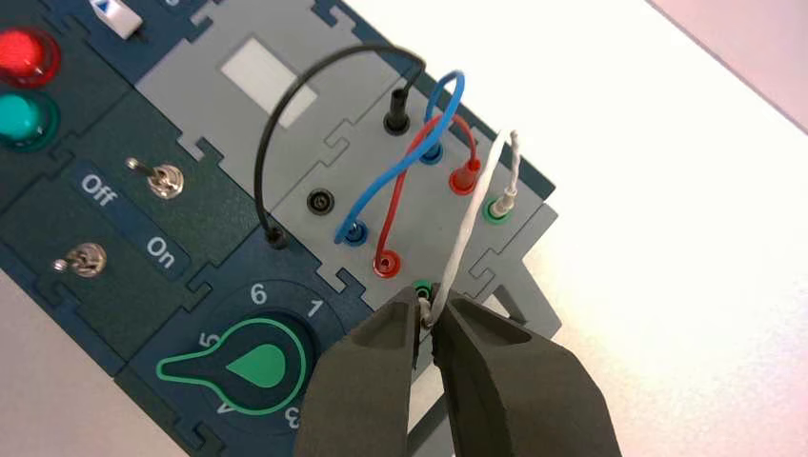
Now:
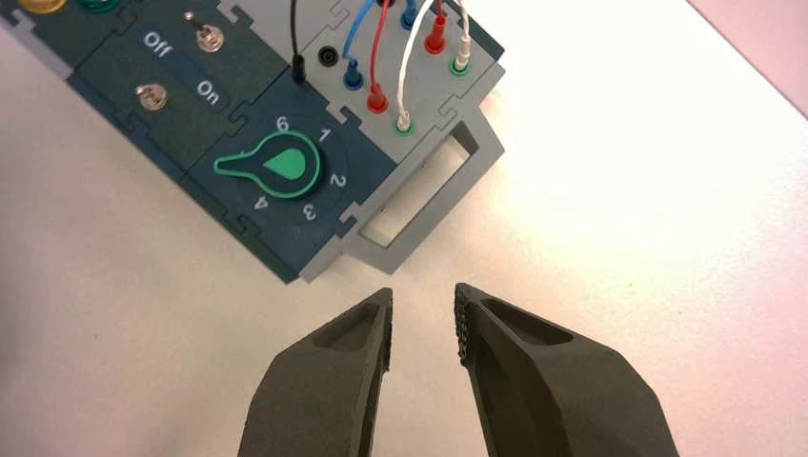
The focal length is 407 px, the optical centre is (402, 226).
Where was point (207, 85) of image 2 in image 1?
[160, 242]
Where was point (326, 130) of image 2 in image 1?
[317, 301]
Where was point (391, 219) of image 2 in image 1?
hidden
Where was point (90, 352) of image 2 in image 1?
out of view
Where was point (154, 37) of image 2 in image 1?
[95, 181]
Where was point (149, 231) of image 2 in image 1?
[97, 394]
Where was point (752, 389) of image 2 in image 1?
out of view
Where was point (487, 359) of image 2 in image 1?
on the gripper
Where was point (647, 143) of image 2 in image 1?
[726, 270]
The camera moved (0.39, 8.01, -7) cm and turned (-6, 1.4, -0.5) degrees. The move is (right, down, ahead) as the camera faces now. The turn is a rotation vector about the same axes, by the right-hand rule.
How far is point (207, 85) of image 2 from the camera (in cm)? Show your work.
Same point in image 1: (160, 242)
Lens distortion: small
Corrected for the turn = (160, 242) rotated by (6, -1.4, 0.5) degrees = (146, 197)
Disparity in y = 197 - 85 = 112 px
Pixels from centre = 197 - 226 = -29 px
Depth = (focal length × move down - pixels from centre × move ahead) / disparity = (407 × 8.01 - (-29) × (-7)) / 112 = (3260.07 - 203) / 112 = 3057.07 / 112 = 27.3 cm
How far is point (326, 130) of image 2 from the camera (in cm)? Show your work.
Same point in image 1: (317, 301)
Lens distortion: small
Corrected for the turn = (317, 301) rotated by (6, -1.4, 0.5) degrees = (307, 257)
Disparity in y = 257 - 130 = 127 px
Pixels from centre = 257 - 226 = 31 px
Depth = (focal length × move down - pixels from centre × move ahead) / disparity = (407 × 8.01 - 31 × (-7)) / 127 = (3260.07 - (-217)) / 127 = 3477.07 / 127 = 27.4 cm
